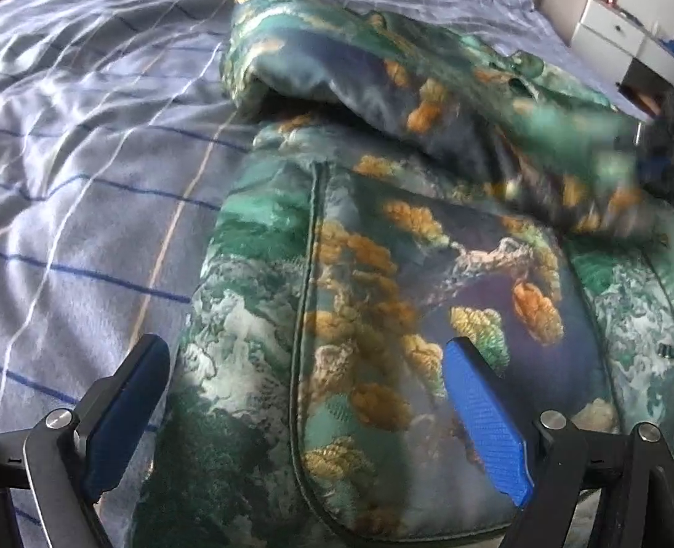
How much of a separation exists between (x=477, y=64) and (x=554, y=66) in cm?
19.2

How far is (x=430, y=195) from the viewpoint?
0.568ft

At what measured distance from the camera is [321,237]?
5.41 inches

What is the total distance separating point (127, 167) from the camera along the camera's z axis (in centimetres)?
16.9

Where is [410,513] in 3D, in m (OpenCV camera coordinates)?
(0.021, 0.065, 0.087)

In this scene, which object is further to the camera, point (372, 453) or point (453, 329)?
point (453, 329)

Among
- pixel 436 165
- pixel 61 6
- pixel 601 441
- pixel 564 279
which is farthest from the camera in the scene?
pixel 61 6

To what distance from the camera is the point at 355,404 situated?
0.102 metres

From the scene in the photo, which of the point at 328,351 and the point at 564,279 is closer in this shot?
the point at 328,351

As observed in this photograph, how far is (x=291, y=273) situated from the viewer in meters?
0.125

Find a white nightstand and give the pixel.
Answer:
(614,26)

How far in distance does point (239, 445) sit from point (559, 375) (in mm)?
114

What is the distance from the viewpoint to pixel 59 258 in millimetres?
129

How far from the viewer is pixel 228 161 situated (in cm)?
18.8

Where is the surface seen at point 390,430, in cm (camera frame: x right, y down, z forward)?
(1.5, 4.4, 10.0)

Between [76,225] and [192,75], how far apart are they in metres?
0.186

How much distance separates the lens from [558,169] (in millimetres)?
173

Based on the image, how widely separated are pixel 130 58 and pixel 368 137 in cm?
25.3
